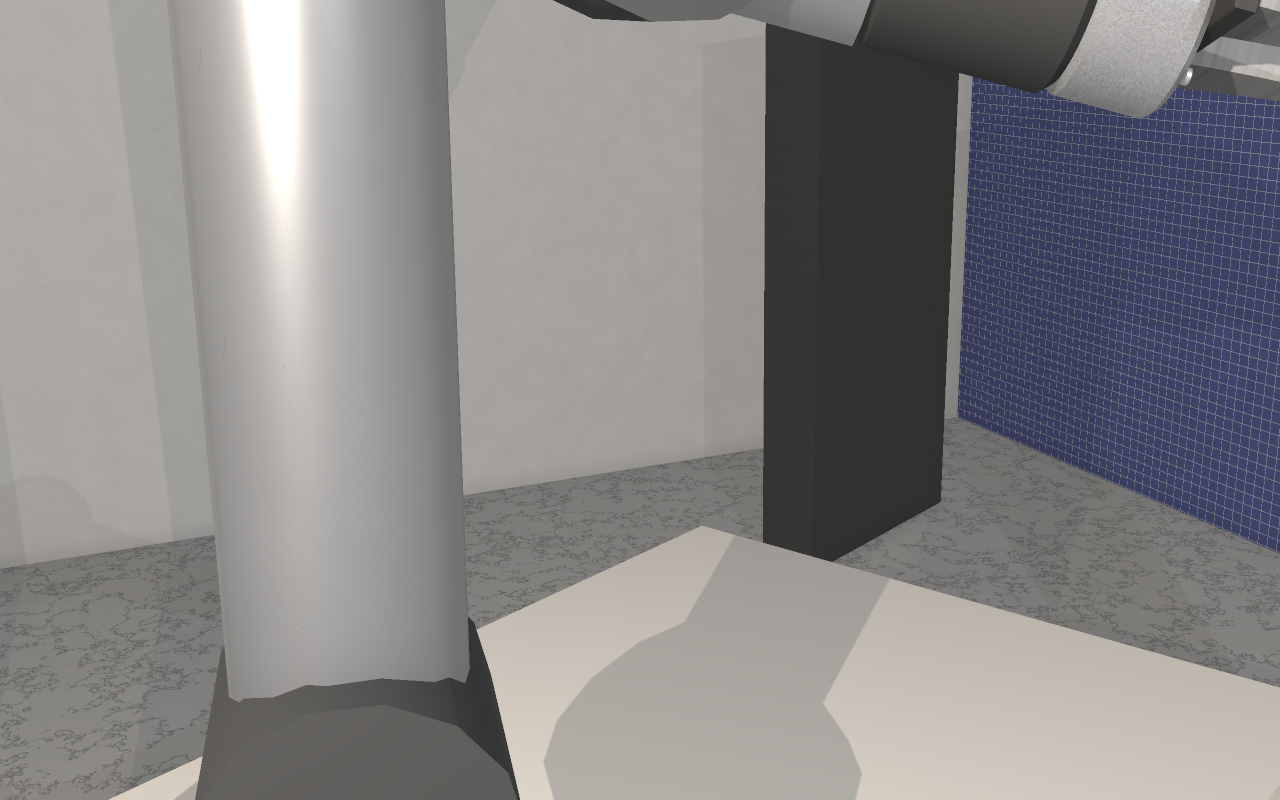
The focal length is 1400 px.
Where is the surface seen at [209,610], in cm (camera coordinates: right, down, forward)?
(-93.2, 45.6, 304.2)

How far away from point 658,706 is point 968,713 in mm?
174

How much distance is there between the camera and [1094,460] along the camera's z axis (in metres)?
3.77

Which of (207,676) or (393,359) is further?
(207,676)

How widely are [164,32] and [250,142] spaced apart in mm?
3105

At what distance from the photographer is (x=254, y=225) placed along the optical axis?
31.3 cm

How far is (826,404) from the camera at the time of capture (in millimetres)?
3098

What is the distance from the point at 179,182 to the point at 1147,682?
2.86 m

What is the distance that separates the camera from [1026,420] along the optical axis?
13.180 ft

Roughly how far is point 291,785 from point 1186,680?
63.4cm

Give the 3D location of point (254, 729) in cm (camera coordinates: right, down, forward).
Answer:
(-9.2, 7.8, 33.4)

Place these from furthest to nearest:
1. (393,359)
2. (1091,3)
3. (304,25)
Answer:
1. (1091,3)
2. (393,359)
3. (304,25)

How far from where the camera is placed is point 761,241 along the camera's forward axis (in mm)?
3897

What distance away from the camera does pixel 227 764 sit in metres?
0.33

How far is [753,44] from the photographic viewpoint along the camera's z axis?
3741 mm

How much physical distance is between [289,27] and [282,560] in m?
0.12

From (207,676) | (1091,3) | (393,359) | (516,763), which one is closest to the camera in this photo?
(393,359)

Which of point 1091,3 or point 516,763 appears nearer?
point 1091,3

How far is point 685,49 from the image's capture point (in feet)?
12.03

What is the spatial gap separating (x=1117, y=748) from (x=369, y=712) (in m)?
0.53

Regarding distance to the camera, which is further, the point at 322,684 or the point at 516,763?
the point at 516,763

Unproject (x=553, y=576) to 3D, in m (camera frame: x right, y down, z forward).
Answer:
(-0.196, 0.400, 3.186)

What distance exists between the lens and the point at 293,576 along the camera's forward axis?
13.20 inches
